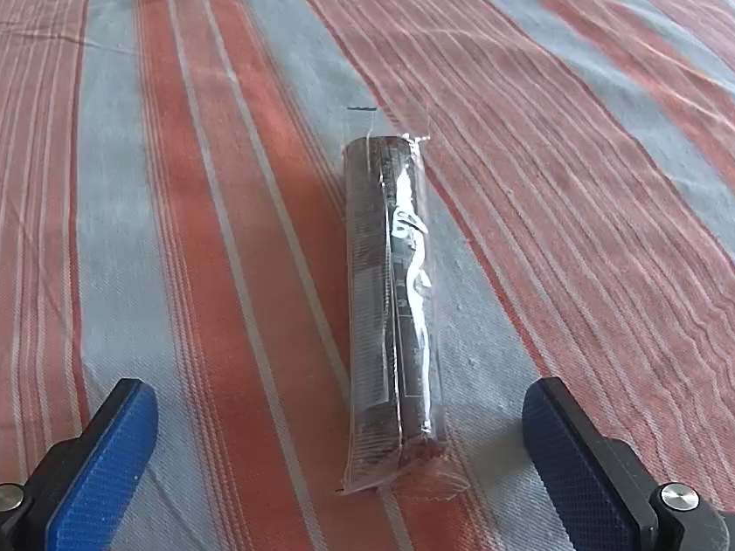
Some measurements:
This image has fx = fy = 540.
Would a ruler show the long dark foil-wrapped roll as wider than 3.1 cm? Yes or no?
No
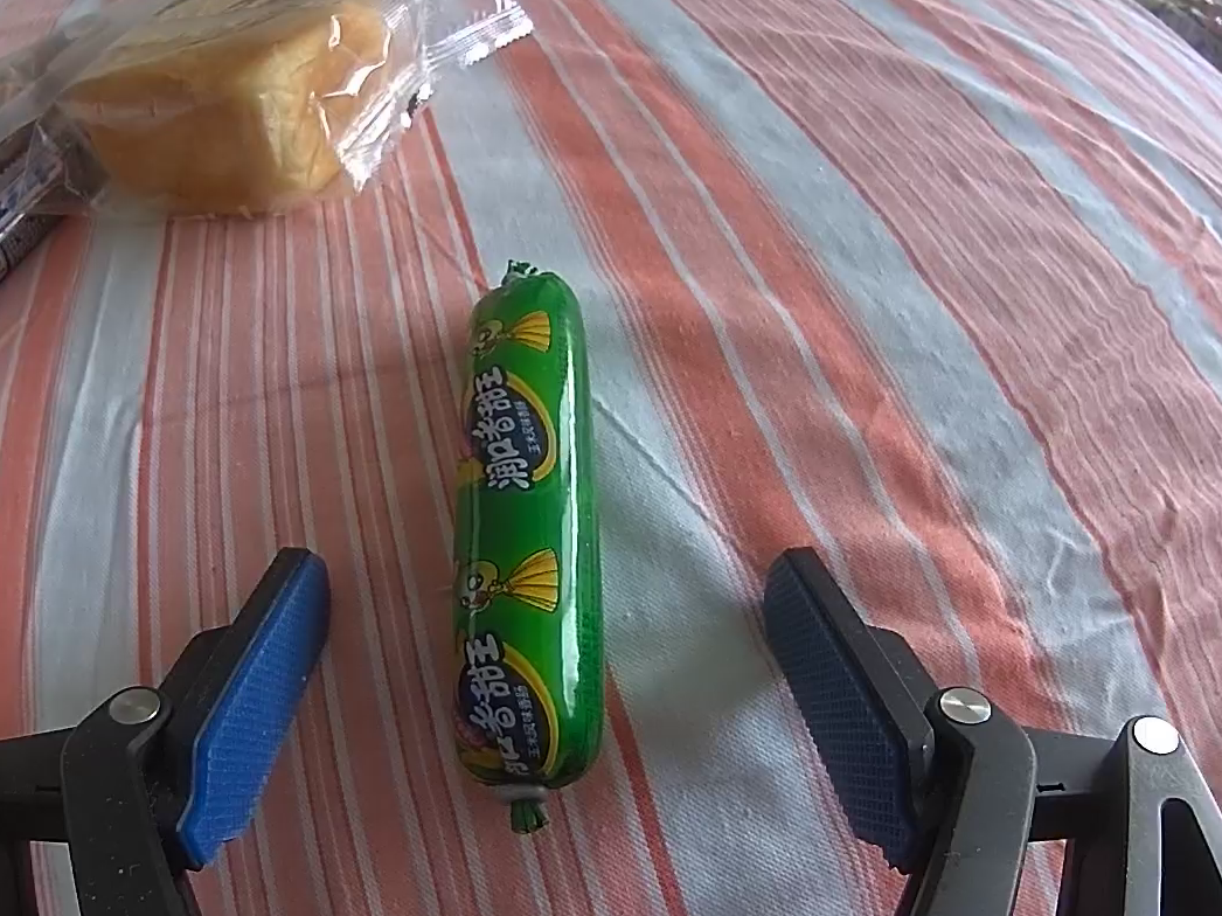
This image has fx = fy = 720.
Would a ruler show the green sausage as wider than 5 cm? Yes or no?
No
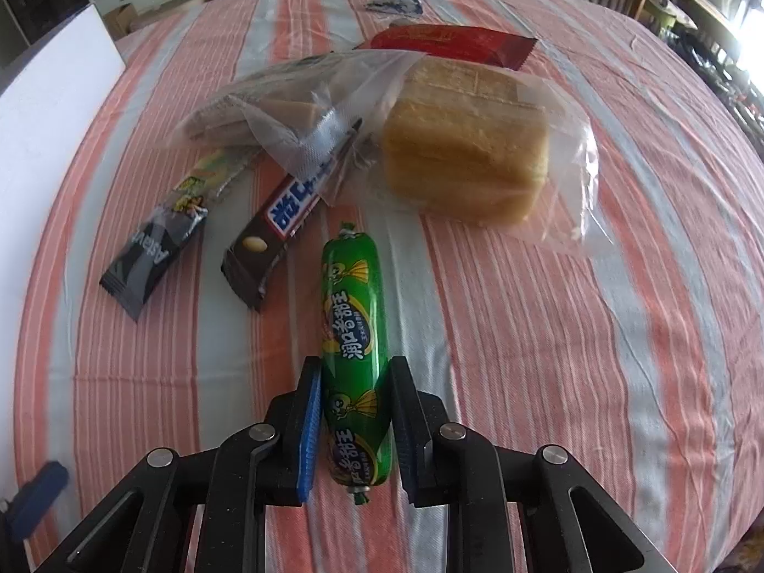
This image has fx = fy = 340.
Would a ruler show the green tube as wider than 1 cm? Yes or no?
Yes
